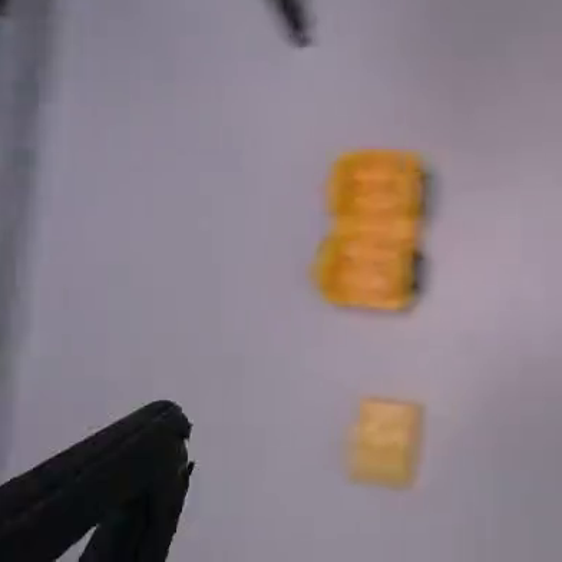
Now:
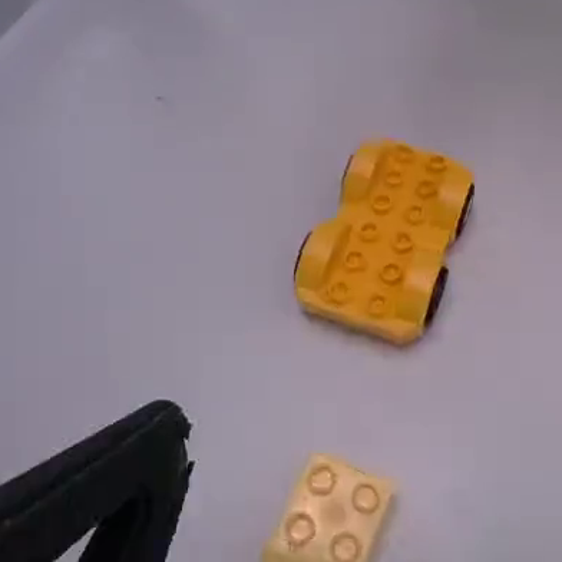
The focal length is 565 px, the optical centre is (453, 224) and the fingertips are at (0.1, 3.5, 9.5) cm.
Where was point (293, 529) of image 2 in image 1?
[361, 447]
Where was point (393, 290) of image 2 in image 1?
[383, 278]
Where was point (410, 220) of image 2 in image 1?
[383, 218]
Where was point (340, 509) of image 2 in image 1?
[386, 430]
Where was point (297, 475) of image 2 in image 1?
[355, 412]
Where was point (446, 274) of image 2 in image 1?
[420, 255]
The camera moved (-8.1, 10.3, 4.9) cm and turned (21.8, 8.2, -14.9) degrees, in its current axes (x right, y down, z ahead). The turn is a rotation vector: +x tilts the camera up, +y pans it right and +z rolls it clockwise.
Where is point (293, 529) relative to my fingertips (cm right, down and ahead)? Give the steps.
Same point in image 1: (361, 447)
Lens distortion: small
With the camera's turn undone = (361, 447) rotated by (-21.8, -8.2, 14.9) degrees = (130, 716)
Shift in y = 716 - 529 = 187 px
Pixels from centre = 716 - 224 = 492 px
Depth = (focal length · move down - pixels from centre · move ahead) / shift = (565 · 10.3 - 492 · 4.9) / 187 = (5819.5 - 2410.8) / 187 = 3408.7 / 187 = 18.2 cm
Right of the camera ≈ -5.2 cm
Down from the camera ≈ 10.0 cm
Offset = (right, down, depth) - fingertips = (-5.2, 10.0, 18.2) - (0.1, 3.5, 9.5) = (-5.3, 6.5, 8.7) cm
Is that point where the fingertips would close? no
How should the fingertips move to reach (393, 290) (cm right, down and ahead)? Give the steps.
Same point in image 1: (383, 278)
Lens distortion: small
With the camera's turn undone = (383, 278) rotated by (-21.8, -8.2, 14.9) degrees = (242, 483)
Shift in y = 483 - 290 = 193 px
Pixels from centre = 483 - 224 = 259 px
Depth = (focal length · move down - pixels from centre · move ahead) / shift = (565 · 10.3 - 259 · 4.9) / 193 = (5819.5 - 1269.1) / 193 = 4550.4 / 193 = 23.6 cm
Right of the camera = (x - centre x) · depth / focal length = (393 - 453) · 23.6 / 565 = -2.5 cm
Down from the camera = (y - centre y) · depth / focal length = (290 - 224) · 23.6 / 565 = 2.8 cm
Offset = (right, down, depth) - fingertips = (-2.5, 2.8, 23.6) - (0.1, 3.5, 9.5) = (-2.6, -0.7, 14.1) cm
Is that point where the fingertips would close? no
